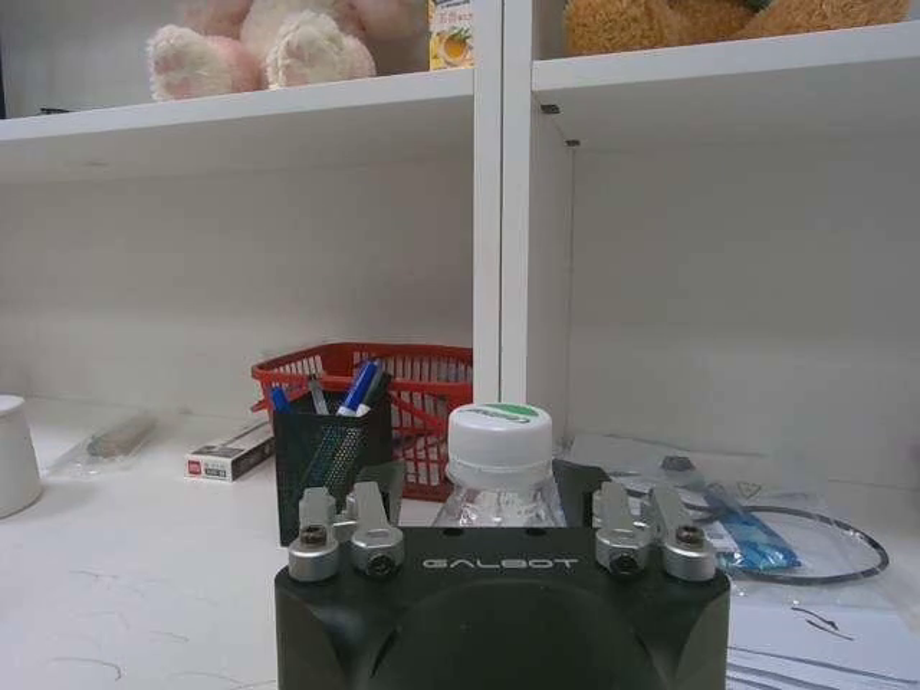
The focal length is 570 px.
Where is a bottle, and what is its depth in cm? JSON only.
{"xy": [498, 467], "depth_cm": 16.8}
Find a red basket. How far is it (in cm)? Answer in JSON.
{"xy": [388, 385], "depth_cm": 45.4}
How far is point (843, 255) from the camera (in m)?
0.517
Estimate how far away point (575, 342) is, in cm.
61.2
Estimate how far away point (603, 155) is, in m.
0.570
